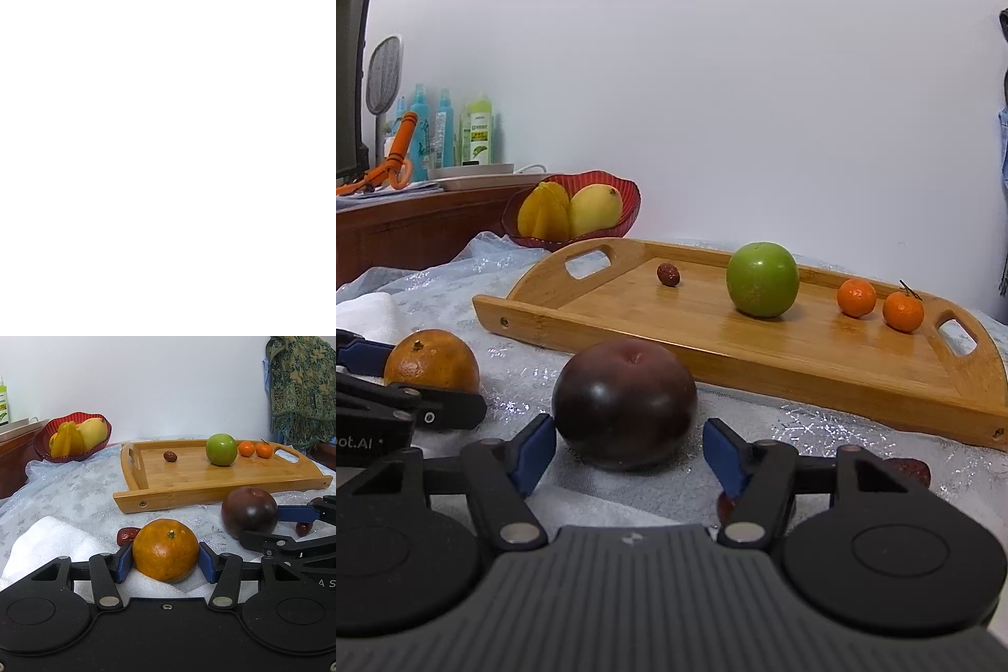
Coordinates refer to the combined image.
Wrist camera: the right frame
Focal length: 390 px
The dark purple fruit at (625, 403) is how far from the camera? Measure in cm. The camera is 14.7 cm from the dark purple fruit at (625, 403).
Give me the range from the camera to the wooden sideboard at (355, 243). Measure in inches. Approximately 14.9 in.
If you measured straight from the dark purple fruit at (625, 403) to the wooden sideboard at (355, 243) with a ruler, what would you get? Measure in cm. About 43.6 cm.
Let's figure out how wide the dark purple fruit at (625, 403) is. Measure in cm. Maybe 6.1 cm.
